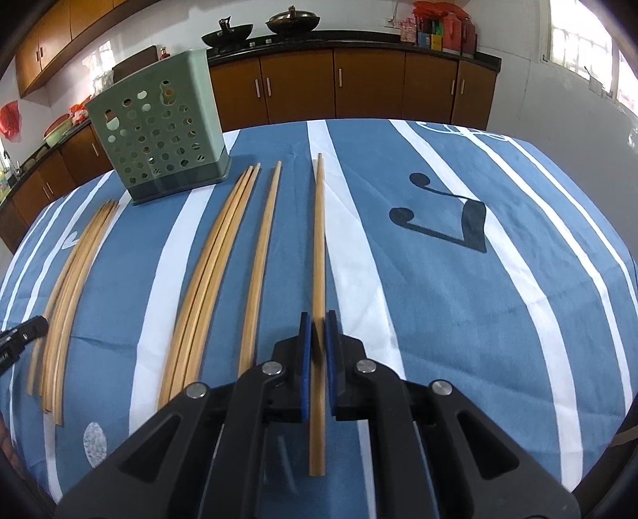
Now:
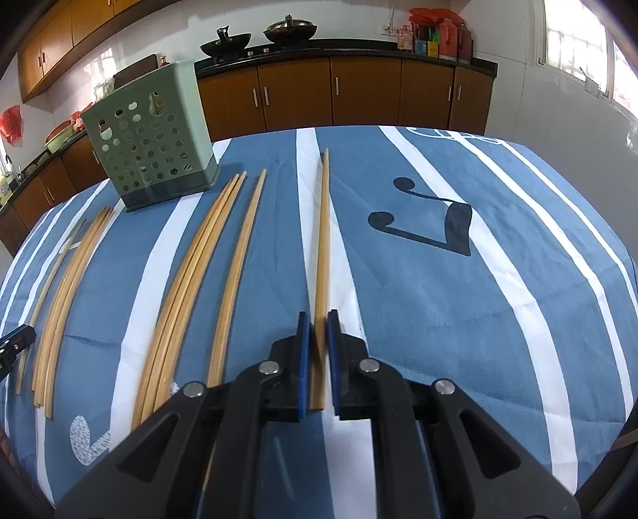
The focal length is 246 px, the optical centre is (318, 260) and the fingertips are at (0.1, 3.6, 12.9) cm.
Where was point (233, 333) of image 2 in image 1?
[261, 329]
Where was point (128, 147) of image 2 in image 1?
[136, 138]
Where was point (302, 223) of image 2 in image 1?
[322, 216]
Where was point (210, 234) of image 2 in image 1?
[229, 227]
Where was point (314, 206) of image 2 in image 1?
[333, 199]
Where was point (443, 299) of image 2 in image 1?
[464, 295]
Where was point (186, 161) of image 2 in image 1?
[198, 152]
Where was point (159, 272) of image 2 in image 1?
[175, 267]
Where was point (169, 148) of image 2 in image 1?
[181, 139]
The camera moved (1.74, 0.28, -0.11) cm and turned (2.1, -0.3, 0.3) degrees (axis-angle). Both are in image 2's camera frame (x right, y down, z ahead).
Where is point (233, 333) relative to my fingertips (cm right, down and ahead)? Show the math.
In image 1: (261, 329)
Lens distortion: too large to triangulate
Depth ~ 12.9 cm
Right of the camera ~ -4.8 cm
Down from the camera ~ 4.1 cm
Offset = (right, down, depth) - fingertips = (-4.8, 4.1, 12.9) - (0.1, 3.6, 12.9) = (-4.9, 0.5, 0.0) cm
Between the fingers? maybe
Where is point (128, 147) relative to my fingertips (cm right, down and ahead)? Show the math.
In image 1: (136, 138)
Lens distortion: too large to triangulate
Depth ~ 17.7 cm
Right of the camera ~ -19.7 cm
Down from the camera ~ -11.7 cm
Offset = (right, down, depth) - fingertips = (-19.7, -11.7, 17.7) - (0.1, 3.6, 12.9) = (-19.8, -15.3, 4.8) cm
Between the fingers? no
